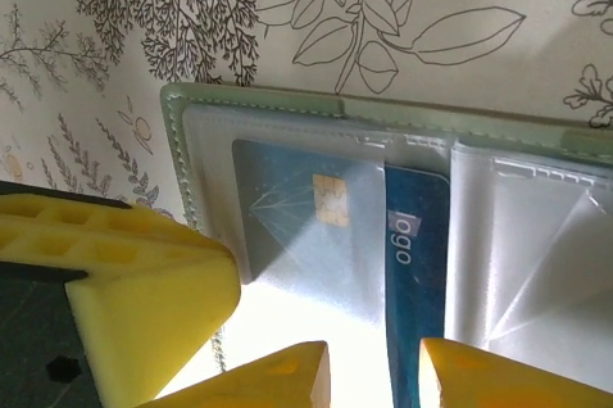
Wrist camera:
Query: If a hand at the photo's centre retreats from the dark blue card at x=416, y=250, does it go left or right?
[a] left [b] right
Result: a
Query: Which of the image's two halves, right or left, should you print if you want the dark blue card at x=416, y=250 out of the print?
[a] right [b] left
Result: b
